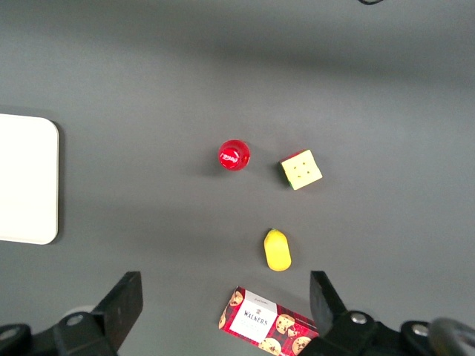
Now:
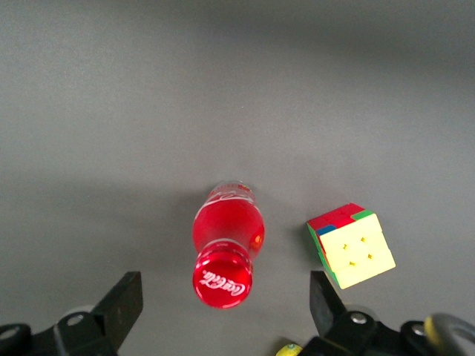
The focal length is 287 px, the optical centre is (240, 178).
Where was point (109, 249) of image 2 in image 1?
[172, 181]
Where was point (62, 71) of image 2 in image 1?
[145, 86]
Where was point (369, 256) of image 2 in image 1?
[308, 172]
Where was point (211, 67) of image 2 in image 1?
[223, 79]
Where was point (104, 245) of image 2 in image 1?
[169, 179]
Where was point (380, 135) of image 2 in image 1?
[317, 110]
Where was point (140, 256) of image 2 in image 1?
[189, 184]
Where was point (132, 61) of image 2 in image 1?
[181, 78]
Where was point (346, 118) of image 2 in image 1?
[298, 102]
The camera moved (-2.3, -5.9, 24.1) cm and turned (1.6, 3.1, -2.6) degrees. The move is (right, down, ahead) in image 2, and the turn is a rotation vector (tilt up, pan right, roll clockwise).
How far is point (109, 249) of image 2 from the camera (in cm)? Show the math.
In image 1: (172, 181)
Lens distortion: small
Without the rotation = (172, 181) rotated by (-1.6, -3.1, 2.6) degrees = (155, 186)
Shift in y = 186 − 249 = -63 px
Pixels from centre = 186 − 178 = 8 px
Depth = (focal length × move down − pixels from centre × move ahead) / shift = (287 × (-5.9) − 8 × 24.1) / (-63) = (-1693.3 − 192.8) / (-63) = -1886.1 / (-63) = 29.9 cm
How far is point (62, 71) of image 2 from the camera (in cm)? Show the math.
In image 1: (145, 86)
Lens distortion: small
Without the rotation = (145, 86) rotated by (-1.6, -3.1, 2.6) degrees = (133, 88)
Shift in x = 133 − 62 = 71 px
Pixels from centre = 133 − 240 = -107 px
Depth = (focal length × move right − pixels from centre × move ahead) / shift = (287 × (-2.3) − (-107) × 24.1) / 71 = (-660.1 − (-2578.7)) / 71 = 1918.6 / 71 = 27.0 cm
